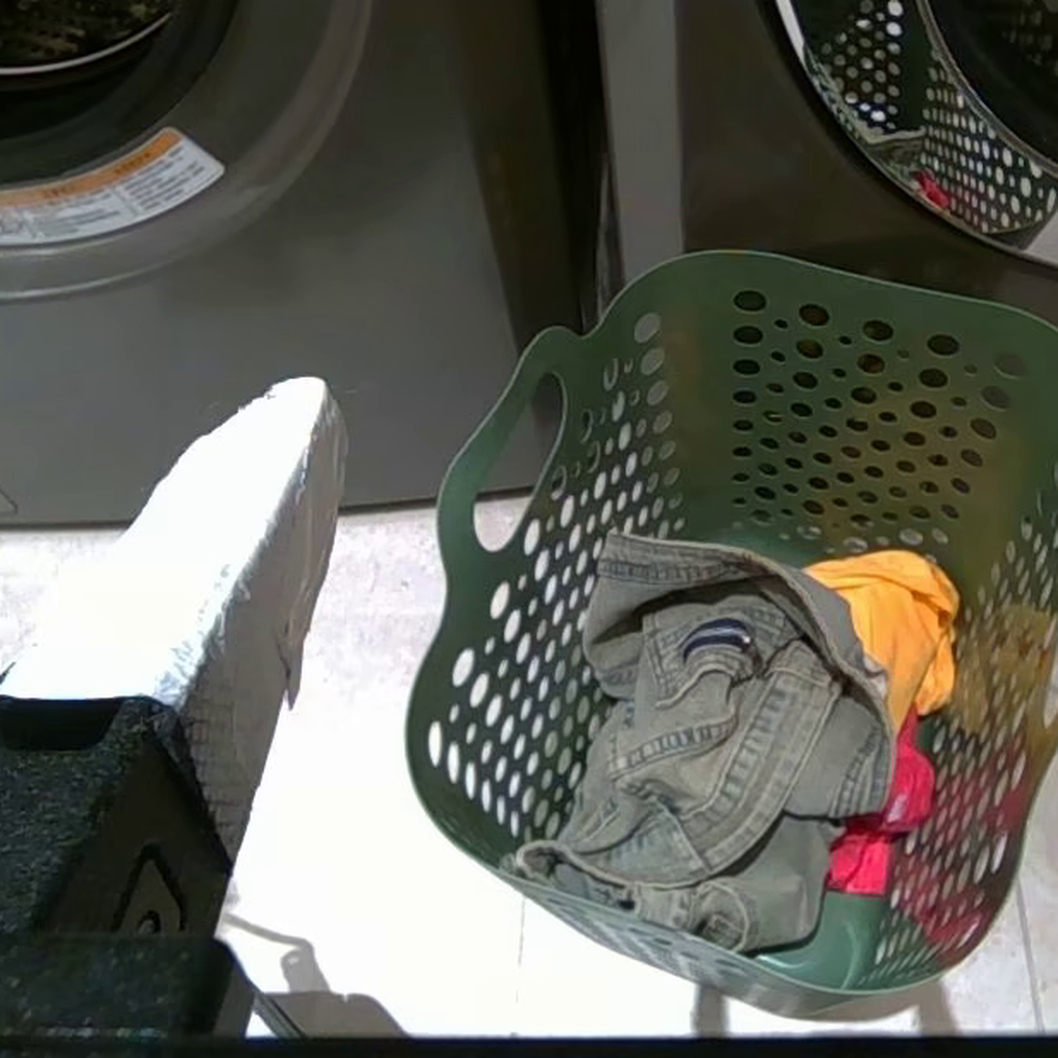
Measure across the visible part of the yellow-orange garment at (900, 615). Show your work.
Real size ≈ 11.9 cm
Opposite edges: (868, 555), (945, 700)
Apparent size = sqrt((945 - 868)^2 + (700 - 555)^2) = 164 px
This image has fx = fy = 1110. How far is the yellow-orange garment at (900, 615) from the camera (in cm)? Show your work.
Distance from the camera = focal length * real size / apparent size = 1110 * 11.9 / 164 = 80.5 cm
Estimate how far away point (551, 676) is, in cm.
68.2
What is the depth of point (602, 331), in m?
0.63
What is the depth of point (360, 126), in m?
0.61
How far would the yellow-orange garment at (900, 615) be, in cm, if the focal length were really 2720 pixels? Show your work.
Distance from the camera = focal length * real size / apparent size = 2720 * 11.9 / 164 = 197.4 cm
